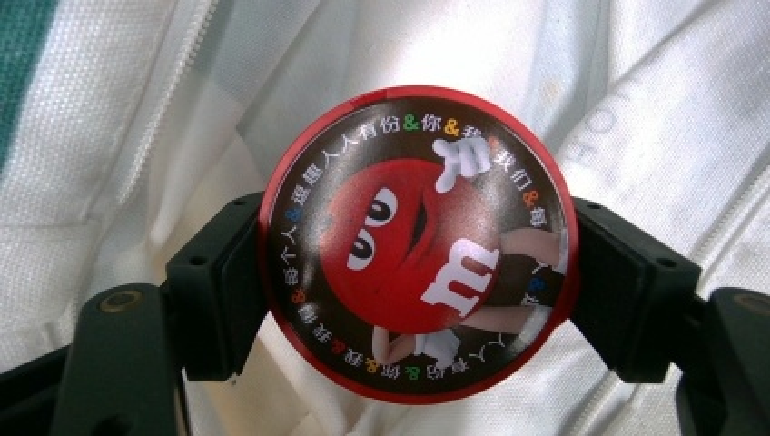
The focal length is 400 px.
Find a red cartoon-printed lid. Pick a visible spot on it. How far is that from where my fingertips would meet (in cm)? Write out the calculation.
Where the fingertips would meet: pixel (420, 224), depth ≈ 11.2 cm
Red cartoon-printed lid: pixel (418, 222), depth ≈ 7.0 cm
Forward = object depth - fingertip depth = 7.0 - 11.2 = -4.2 cm
Right of the fingertips ≈ -0.4 cm
Down from the fingertips ≈ -0.1 cm
Distance = √(forward² + right² + down²) = √((-4.2)² + (-0.4)² + (-0.1)²) = 4.2 cm
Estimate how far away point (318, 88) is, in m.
0.149
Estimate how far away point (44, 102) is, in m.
0.068
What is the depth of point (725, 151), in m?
0.119
